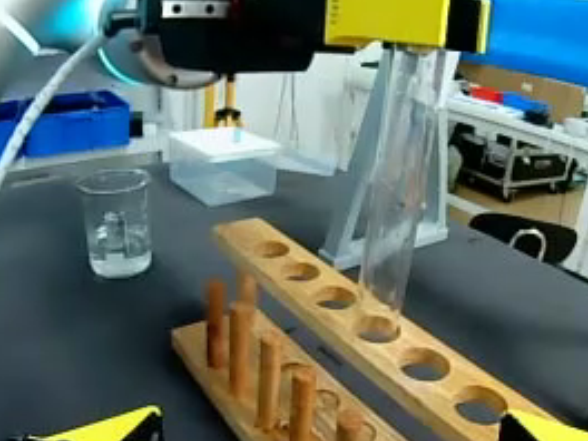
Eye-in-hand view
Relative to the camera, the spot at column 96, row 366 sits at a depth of 0.286 meters.
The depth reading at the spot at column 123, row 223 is 0.377 meters.
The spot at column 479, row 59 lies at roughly 0.327 meters from the camera.
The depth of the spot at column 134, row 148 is 1.759 meters.
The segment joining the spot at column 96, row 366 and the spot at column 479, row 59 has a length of 0.355 meters.
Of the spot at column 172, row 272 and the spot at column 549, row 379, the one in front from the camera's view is the spot at column 549, row 379.
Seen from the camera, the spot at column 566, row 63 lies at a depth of 0.269 meters.
